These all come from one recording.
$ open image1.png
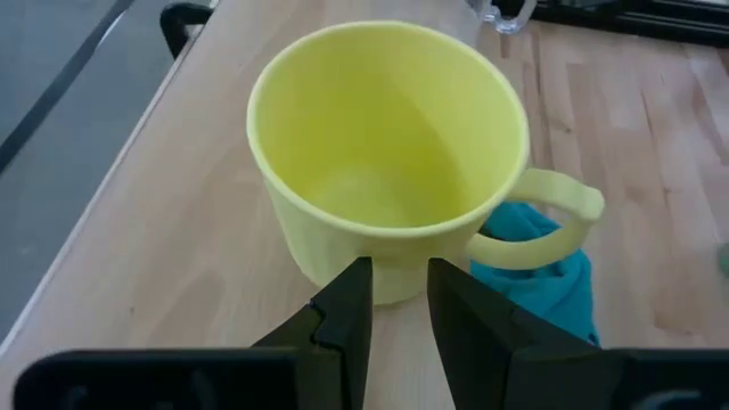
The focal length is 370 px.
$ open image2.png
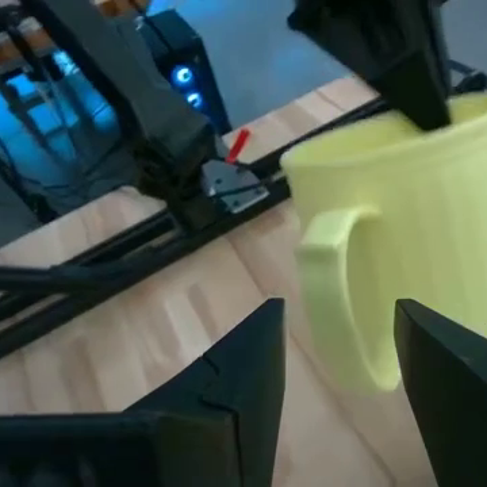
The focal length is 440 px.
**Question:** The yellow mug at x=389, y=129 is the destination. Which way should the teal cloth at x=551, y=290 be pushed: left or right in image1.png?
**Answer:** left

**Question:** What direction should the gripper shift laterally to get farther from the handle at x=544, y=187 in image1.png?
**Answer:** left

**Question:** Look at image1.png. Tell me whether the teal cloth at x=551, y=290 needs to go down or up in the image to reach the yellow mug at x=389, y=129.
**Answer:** up

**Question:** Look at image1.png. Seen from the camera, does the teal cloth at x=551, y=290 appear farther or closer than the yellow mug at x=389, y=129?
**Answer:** farther

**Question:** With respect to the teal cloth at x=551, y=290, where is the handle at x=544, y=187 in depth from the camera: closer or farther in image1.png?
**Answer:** closer

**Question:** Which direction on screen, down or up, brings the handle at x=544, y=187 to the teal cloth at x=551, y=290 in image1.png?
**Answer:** down

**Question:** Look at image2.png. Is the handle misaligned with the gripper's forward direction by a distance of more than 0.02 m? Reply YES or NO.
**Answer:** NO

